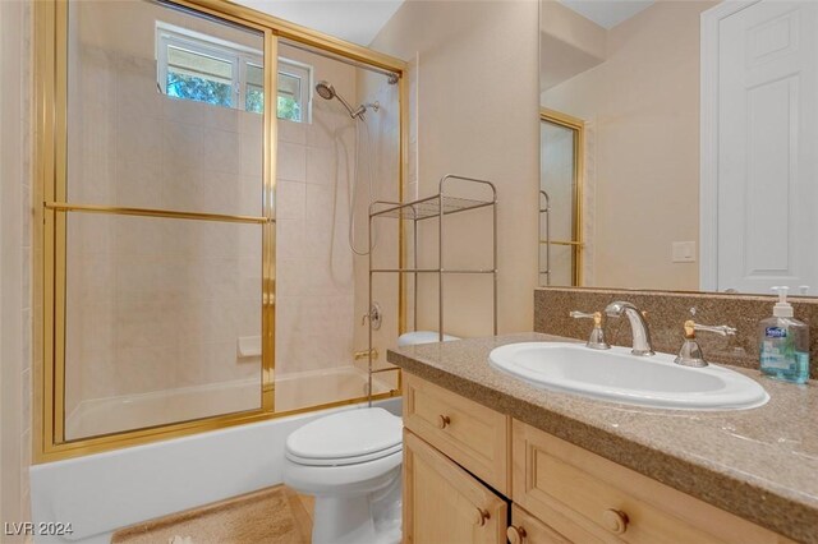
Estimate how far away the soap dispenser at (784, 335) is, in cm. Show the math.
Edges: (784, 286), (784, 381)
Real span ≈ 17.2 cm
Apparent span = 381 − 286 = 95 px
Focal length ≈ 380 px
Distance = focal length × real span / apparent span = 380 × 17.2 / 95 = 68.8 cm
